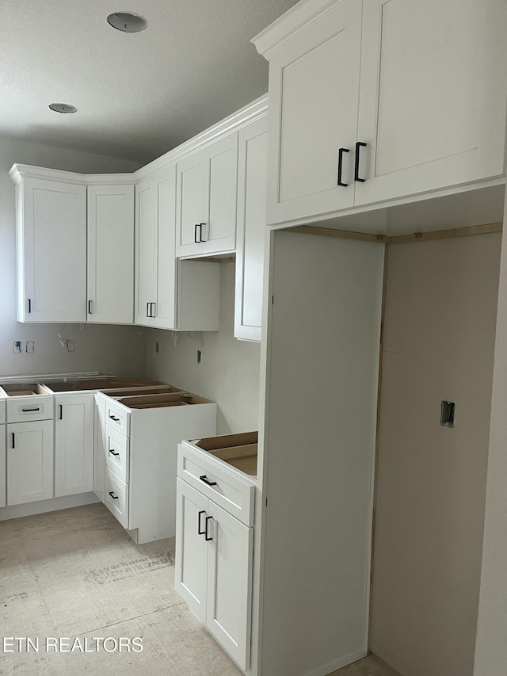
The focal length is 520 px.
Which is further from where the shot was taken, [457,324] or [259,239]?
[259,239]

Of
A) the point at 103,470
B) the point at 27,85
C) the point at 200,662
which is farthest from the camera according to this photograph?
the point at 103,470

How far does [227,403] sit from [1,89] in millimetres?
2305

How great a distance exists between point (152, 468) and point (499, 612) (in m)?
2.61

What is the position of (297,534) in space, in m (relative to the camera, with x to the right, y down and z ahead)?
(0.17, 0.78, 2.06)

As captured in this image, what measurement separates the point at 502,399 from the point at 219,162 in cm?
212

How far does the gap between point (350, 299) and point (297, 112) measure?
0.75 m

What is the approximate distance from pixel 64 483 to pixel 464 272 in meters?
3.08

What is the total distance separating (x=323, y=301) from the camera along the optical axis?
2.06 m

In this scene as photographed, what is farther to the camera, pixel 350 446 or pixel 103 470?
pixel 103 470

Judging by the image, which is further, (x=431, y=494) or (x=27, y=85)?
(x=27, y=85)

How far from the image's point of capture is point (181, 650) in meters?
2.34

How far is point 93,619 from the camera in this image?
8.36 ft

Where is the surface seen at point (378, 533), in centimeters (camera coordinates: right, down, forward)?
(54, 84, 226)

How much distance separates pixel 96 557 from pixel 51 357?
1771 mm

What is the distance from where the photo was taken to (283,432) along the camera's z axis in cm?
200

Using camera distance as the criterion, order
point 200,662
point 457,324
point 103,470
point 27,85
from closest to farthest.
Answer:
point 457,324 → point 200,662 → point 27,85 → point 103,470

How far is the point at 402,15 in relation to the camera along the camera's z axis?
4.43ft

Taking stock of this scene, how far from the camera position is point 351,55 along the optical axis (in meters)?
1.52

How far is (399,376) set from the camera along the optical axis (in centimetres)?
214

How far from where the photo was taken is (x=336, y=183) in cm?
159

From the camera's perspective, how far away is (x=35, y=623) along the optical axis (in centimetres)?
251

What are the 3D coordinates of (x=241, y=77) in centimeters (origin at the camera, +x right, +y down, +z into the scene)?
(-7, -139, 278)
